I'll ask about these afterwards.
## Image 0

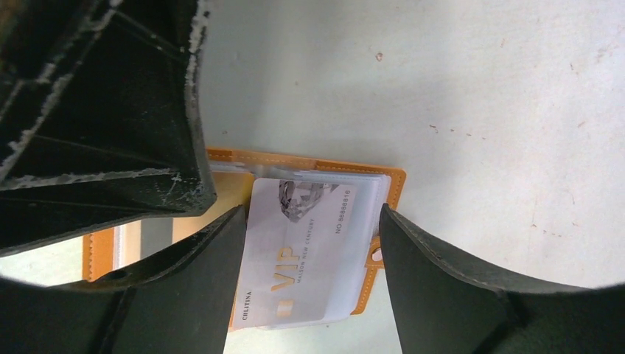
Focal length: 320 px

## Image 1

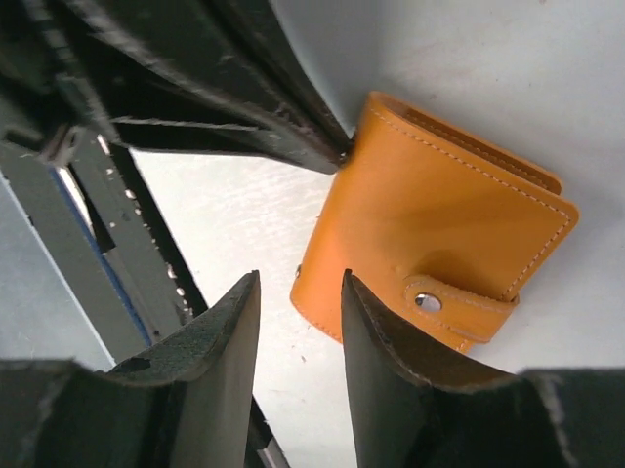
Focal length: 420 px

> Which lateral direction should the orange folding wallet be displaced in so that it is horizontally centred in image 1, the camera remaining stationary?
left
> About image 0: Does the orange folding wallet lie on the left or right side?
left
